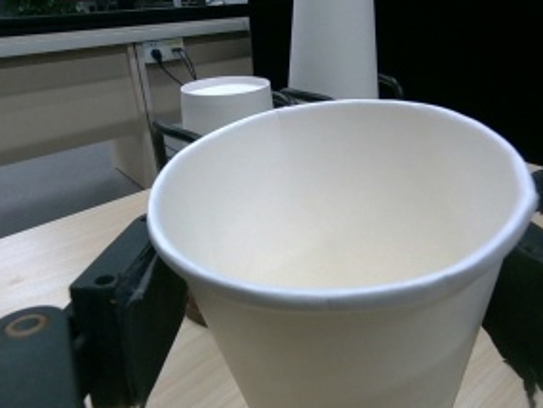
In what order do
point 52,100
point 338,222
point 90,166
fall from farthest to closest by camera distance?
point 90,166 > point 52,100 > point 338,222

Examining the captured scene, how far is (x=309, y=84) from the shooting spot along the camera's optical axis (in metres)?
0.291

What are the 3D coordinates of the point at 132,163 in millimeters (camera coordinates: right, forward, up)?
(-652, 1986, 194)

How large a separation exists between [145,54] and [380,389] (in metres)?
1.712

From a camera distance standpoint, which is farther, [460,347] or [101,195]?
[101,195]

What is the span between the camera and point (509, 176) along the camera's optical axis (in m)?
0.071

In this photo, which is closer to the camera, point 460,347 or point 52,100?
point 460,347

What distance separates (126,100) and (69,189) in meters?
0.658

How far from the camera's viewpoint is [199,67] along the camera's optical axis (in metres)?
1.733

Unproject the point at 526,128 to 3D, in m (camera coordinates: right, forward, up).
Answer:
(0.458, 0.712, 0.135)

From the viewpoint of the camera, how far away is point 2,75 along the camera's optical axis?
1.360m

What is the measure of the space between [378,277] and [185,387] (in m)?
0.155

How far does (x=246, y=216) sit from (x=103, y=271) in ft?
0.140

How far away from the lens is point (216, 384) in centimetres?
23.3

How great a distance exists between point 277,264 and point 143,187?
6.441 feet

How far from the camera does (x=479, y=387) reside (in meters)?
0.216

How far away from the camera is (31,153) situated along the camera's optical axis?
1.495m

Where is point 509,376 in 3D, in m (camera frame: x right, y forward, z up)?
(0.132, 0.221, -0.096)

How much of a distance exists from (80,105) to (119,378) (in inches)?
65.13

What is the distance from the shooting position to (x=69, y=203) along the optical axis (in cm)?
190.7

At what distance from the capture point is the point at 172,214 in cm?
8.3

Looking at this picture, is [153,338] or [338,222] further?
[338,222]

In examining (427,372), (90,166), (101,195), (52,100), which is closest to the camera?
(427,372)
